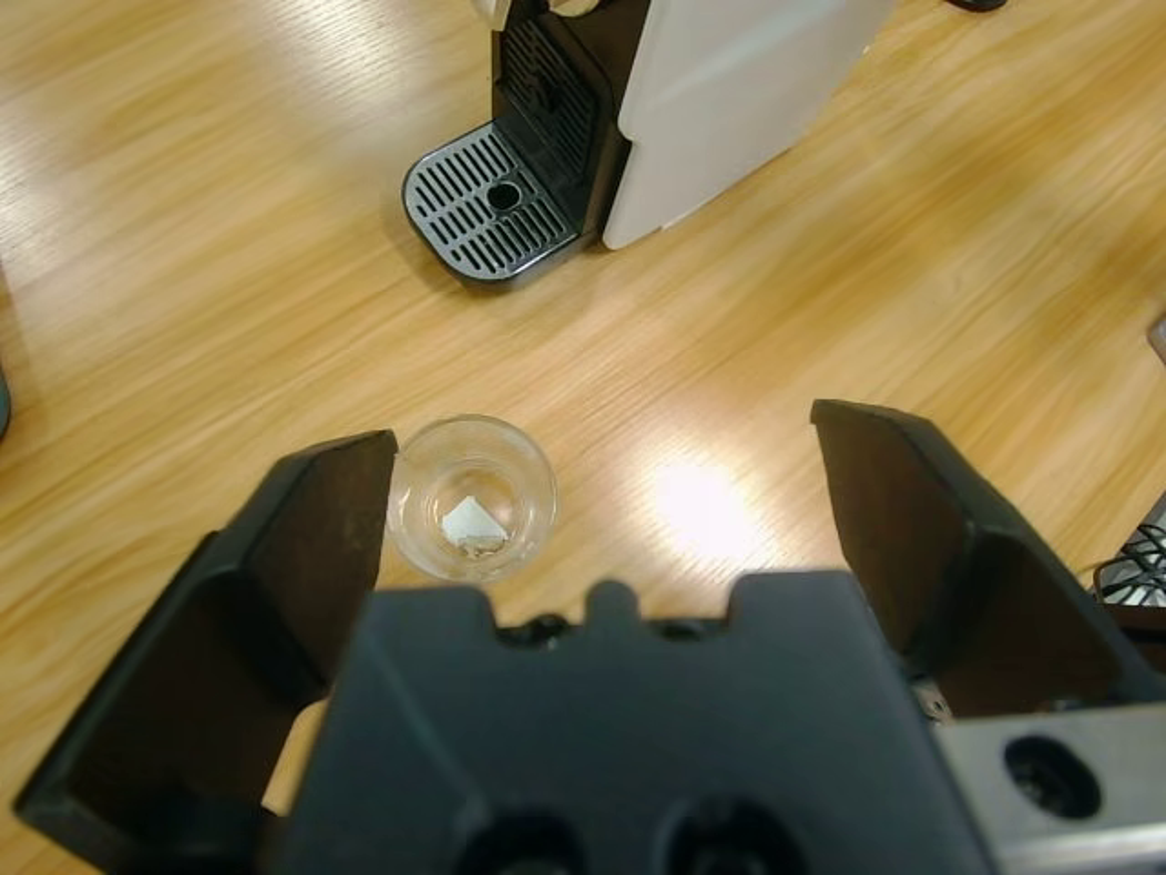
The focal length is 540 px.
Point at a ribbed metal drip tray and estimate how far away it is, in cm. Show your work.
Position in the image: (480, 205)
Edges: (438, 149), (524, 269)
Size in the image = √((524 - 438)² + (269 - 149)²) = 148 px
Physical size ≈ 8.2 cm
Depth = focal length · physical size / size in the image = 540 · 8.2 / 148 = 29.9 cm
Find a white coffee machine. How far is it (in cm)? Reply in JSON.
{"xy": [638, 108], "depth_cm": 21.9}
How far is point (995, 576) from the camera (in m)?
0.077
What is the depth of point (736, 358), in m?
0.348
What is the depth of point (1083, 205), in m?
0.432
